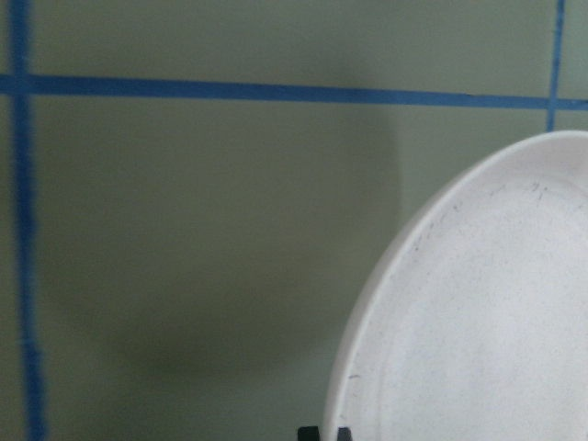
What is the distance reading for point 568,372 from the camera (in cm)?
21.7

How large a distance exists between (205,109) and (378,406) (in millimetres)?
184

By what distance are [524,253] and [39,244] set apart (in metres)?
0.252

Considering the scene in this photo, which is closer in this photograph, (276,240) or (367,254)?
(276,240)

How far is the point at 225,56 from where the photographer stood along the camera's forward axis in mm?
252

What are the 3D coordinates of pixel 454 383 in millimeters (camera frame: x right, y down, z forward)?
(72, 73, 192)

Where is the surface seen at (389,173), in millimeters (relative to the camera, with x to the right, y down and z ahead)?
(69, -36, 312)

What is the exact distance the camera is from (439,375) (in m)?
0.191

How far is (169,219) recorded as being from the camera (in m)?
0.254

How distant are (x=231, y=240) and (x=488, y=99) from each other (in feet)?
0.767

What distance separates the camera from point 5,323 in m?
0.227

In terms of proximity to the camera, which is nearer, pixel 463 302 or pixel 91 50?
pixel 463 302

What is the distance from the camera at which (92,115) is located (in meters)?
0.229

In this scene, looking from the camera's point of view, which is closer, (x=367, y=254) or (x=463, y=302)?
(x=463, y=302)

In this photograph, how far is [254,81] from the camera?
0.262 m

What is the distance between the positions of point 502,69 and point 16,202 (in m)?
0.352

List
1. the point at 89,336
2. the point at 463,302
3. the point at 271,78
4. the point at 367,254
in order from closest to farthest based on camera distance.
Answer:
the point at 463,302
the point at 89,336
the point at 271,78
the point at 367,254

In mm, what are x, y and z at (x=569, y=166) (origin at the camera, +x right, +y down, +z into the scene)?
(134, -27, 207)

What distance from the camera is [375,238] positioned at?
0.315 m

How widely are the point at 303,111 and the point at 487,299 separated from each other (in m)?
0.157

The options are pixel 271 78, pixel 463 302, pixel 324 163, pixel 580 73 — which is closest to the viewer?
pixel 463 302

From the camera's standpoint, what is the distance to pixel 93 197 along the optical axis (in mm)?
236

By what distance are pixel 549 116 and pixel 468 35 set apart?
0.376ft
